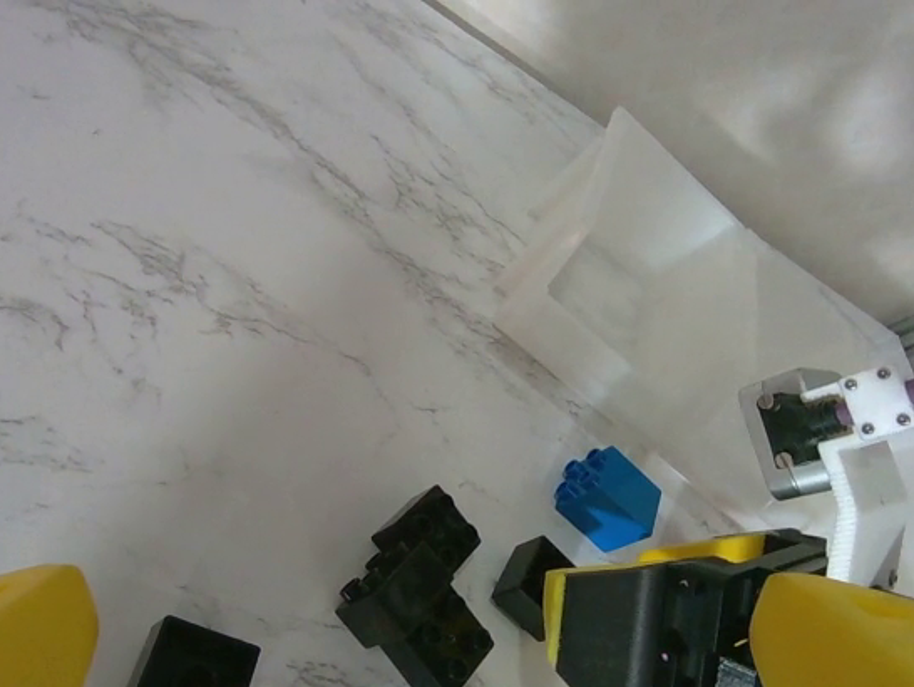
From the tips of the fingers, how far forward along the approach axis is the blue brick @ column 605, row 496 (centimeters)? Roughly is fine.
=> 19 centimeters
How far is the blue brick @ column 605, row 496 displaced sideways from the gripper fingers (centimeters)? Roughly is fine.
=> right by 9 centimeters
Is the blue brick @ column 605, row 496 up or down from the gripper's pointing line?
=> down
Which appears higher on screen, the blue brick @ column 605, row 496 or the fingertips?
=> the blue brick @ column 605, row 496
